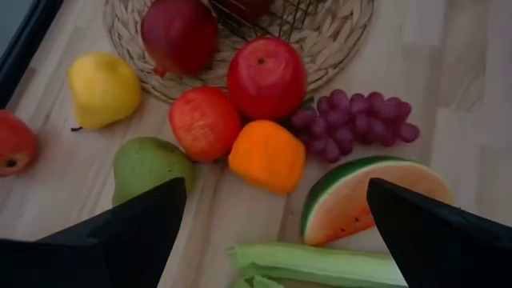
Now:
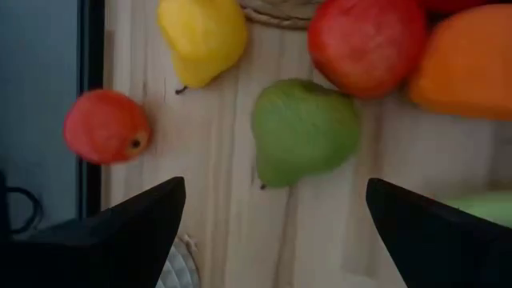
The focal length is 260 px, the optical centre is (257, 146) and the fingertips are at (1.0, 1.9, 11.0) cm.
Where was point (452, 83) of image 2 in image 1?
[238, 159]
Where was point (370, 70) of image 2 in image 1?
[196, 141]
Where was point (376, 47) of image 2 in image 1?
[198, 127]
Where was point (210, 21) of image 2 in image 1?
[109, 84]
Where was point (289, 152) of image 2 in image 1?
[129, 185]
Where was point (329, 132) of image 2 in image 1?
[158, 175]
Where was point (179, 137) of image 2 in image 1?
[61, 166]
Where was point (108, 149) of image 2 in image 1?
out of view
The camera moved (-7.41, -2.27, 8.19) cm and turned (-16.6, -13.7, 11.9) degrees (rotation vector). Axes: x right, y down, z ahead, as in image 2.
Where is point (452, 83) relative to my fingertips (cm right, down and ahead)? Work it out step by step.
Same point in image 1: (238, 159)
Lens distortion: small
Without the rotation = (238, 159) rotated by (16.6, 13.7, -11.9) degrees = (296, 79)
Shift in x = 296 - 452 = -156 px
Pixels from centre = 296 - 257 = 39 px
Depth = (focal length · move right - pixels from centre · move ahead) / shift = (260 · (-7.41) - 39 · 8.19) / (-156) = (-1926.6 - 319.41) / (-156) = -2246.01 / (-156) = 14.4 cm
Right of the camera = (x - centre x) · depth / focal length = (452 - 257) · 14.4 / 260 = 10.8 cm
Down from the camera = (y - centre y) · depth / focal length = (83 - 146) · 14.4 / 260 = -3.5 cm
Offset = (right, down, depth) - fingertips = (10.8, -3.5, 14.4) - (1.0, 1.9, 11.0) = (9.8, -5.4, 3.4) cm
Between the fingers? no
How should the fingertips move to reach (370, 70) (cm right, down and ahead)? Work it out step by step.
Same point in image 1: (196, 141)
Lens distortion: small
Without the rotation = (196, 141) rotated by (16.6, 13.7, -11.9) degrees = (250, 71)
Shift in x = 250 - 370 = -120 px
Pixels from centre = 250 - 257 = -7 px
Depth = (focal length · move right - pixels from centre · move ahead) / shift = (260 · (-7.41) - (-7) · 8.19) / (-120) = (-1926.6 - (-57.33)) / (-120) = -1869.27 / (-120) = 15.6 cm
Right of the camera = (x - centre x) · depth / focal length = (370 - 257) · 15.6 / 260 = 6.8 cm
Down from the camera = (y - centre y) · depth / focal length = (70 - 146) · 15.6 / 260 = -4.6 cm
Offset = (right, down, depth) - fingertips = (6.8, -4.6, 15.6) - (1.0, 1.9, 11.0) = (5.8, -6.5, 4.6) cm
Between the fingers? no
